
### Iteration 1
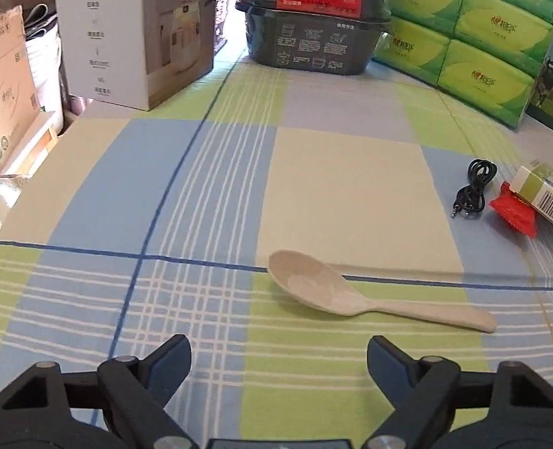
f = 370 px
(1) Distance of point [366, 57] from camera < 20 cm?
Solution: nope

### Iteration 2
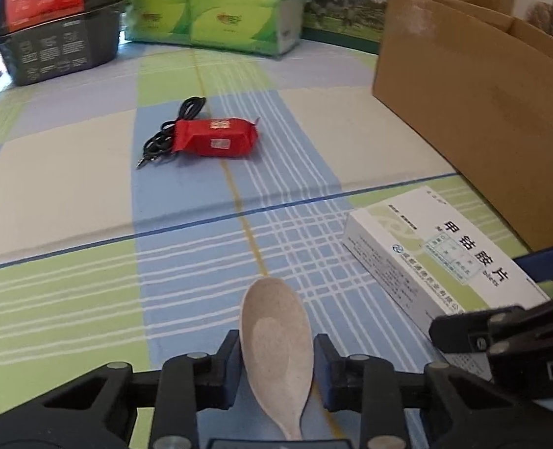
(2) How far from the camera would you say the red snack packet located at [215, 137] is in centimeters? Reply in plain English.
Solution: The red snack packet located at [215, 137] appears at a camera distance of 25.6 cm.
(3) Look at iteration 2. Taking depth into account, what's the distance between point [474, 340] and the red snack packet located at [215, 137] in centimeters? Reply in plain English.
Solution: The straight-line distance between point [474, 340] and the red snack packet located at [215, 137] is 21.0 cm.
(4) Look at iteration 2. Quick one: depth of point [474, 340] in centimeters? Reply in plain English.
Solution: The camera depth at point [474, 340] is 12.7 cm.
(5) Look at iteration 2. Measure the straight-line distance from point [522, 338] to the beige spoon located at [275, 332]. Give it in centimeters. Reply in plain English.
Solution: The vector from point [522, 338] to the beige spoon located at [275, 332] has a length of 9.9 cm.
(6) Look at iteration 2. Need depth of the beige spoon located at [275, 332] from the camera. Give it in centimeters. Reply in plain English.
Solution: Along the camera's viewing axis, the beige spoon located at [275, 332] is 15.2 cm out.
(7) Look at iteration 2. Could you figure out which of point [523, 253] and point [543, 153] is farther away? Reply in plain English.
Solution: As for point [523, 253] and point [543, 153], the farther away is point [523, 253].
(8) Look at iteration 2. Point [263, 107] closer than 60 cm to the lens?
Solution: yep
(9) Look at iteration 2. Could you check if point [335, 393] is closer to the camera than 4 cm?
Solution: nope
